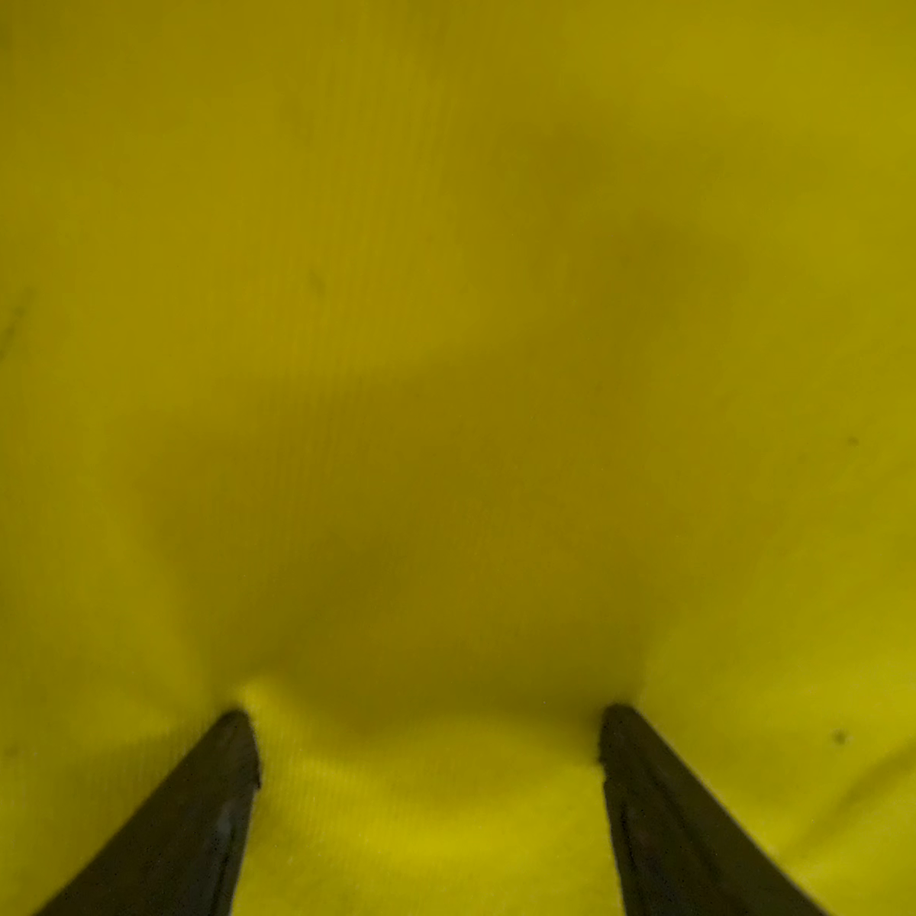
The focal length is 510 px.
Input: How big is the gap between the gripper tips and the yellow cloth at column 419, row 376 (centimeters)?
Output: About 6.4 cm
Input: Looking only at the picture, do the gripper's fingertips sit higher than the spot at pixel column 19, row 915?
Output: Yes
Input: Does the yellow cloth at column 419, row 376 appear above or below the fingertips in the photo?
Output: Above
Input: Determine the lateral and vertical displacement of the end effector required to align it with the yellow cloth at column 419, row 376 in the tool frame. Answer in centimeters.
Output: 0.1 cm right / 6.3 cm up
